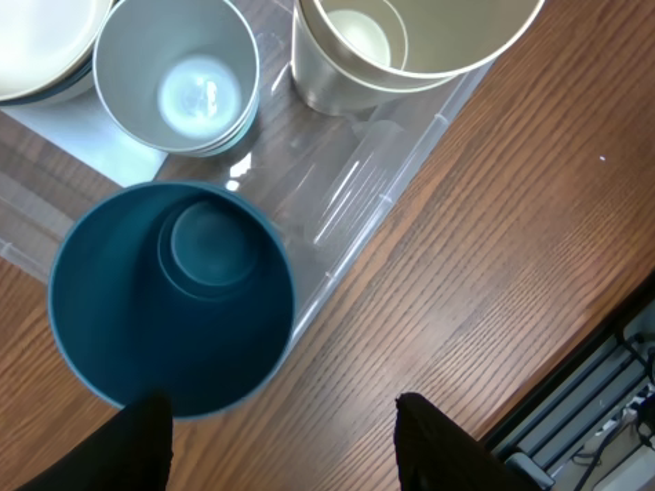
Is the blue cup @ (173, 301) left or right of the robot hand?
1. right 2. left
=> 2. left
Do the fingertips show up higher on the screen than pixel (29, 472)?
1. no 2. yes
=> 2. yes
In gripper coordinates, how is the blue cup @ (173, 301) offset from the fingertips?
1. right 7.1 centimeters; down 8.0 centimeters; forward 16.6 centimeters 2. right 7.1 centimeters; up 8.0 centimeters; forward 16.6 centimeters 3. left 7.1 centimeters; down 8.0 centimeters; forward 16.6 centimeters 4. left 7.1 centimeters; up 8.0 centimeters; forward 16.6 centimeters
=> 3. left 7.1 centimeters; down 8.0 centimeters; forward 16.6 centimeters
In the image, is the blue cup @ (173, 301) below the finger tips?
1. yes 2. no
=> 2. no
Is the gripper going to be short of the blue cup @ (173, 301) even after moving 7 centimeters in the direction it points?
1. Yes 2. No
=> 1. Yes
